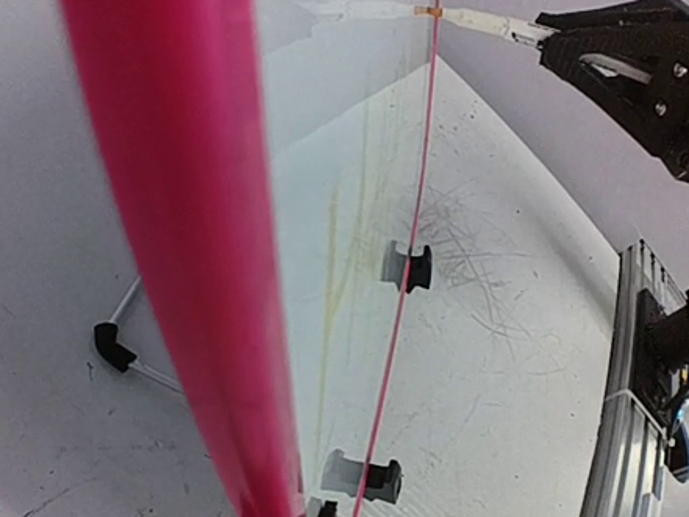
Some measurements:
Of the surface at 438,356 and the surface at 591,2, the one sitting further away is the surface at 591,2.
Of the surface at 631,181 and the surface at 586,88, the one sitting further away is the surface at 631,181.
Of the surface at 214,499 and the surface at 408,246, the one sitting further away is the surface at 408,246.
